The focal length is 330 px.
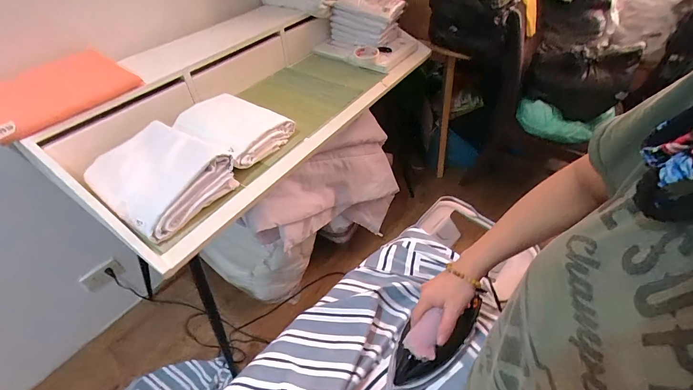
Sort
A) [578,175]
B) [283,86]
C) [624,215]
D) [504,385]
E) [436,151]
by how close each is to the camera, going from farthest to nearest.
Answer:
[436,151], [283,86], [578,175], [504,385], [624,215]

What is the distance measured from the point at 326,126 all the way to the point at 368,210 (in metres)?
0.511

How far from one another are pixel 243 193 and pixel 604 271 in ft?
2.224

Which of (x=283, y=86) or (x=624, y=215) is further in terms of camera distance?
(x=283, y=86)

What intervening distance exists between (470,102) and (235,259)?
1274 millimetres

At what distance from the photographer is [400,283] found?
62.2 cm

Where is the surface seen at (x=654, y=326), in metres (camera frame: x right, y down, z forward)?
(0.176, 0.075, 0.187)

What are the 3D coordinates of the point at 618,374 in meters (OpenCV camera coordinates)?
(0.159, 0.105, 0.191)

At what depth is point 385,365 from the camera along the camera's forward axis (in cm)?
54.8

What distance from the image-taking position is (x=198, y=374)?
114.0cm

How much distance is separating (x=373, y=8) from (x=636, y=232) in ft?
3.610

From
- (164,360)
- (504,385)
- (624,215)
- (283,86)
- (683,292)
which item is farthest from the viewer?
(164,360)

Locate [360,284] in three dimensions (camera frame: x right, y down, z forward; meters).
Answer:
(0.027, 0.177, 0.651)

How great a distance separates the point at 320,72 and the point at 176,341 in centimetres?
114.0

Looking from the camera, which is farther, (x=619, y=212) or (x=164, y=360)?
(x=164, y=360)

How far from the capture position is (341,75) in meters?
1.138

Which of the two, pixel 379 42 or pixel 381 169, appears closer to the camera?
pixel 379 42

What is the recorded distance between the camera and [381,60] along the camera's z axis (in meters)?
1.129

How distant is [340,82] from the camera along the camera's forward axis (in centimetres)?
110.4

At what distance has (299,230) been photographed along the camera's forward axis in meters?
1.075

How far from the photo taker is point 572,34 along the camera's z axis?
1.370m

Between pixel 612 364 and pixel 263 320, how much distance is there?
4.164 feet

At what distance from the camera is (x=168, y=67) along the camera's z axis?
1130 mm
